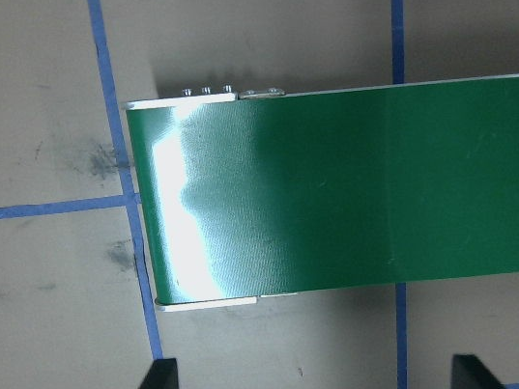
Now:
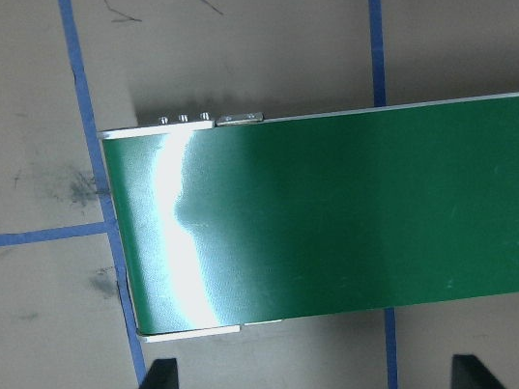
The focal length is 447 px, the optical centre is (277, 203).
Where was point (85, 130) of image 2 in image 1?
[106, 103]
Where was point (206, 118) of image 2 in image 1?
[229, 90]
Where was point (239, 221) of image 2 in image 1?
[258, 194]
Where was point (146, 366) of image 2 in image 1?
[160, 338]
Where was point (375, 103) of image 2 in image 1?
[393, 81]
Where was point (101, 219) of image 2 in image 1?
[120, 192]
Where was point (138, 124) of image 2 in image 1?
[159, 96]
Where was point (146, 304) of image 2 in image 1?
[165, 274]
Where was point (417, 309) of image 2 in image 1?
[428, 288]
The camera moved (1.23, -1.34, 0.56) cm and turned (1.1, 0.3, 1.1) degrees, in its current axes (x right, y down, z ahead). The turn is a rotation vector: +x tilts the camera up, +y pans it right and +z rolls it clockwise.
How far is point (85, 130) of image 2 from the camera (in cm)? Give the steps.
Same point in image 1: (106, 103)
Lens distortion: small
Corrected for the turn = (106, 103) rotated by (-1.1, -0.3, -1.1) degrees = (102, 115)
Shift in x = 102 - 85 = 17 px
Pixels from centre = 102 - 277 = -175 px
Depth = (focal length * move right - pixels from centre * move ahead) / shift = (447 * 1.23 - (-175) * 0.56) / 17 = (549.81 - (-98)) / 17 = 647.81 / 17 = 38.1 cm
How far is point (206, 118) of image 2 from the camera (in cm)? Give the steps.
Same point in image 1: (229, 90)
Lens distortion: small
Corrected for the turn = (229, 90) rotated by (-1.1, -0.3, -1.1) degrees = (225, 100)
Shift in x = 225 - 206 = 19 px
Pixels from centre = 225 - 277 = -52 px
Depth = (focal length * move right - pixels from centre * move ahead) / shift = (447 * 1.23 - (-52) * 0.56) / 19 = (549.81 - (-29.12)) / 19 = 578.93 / 19 = 30.5 cm
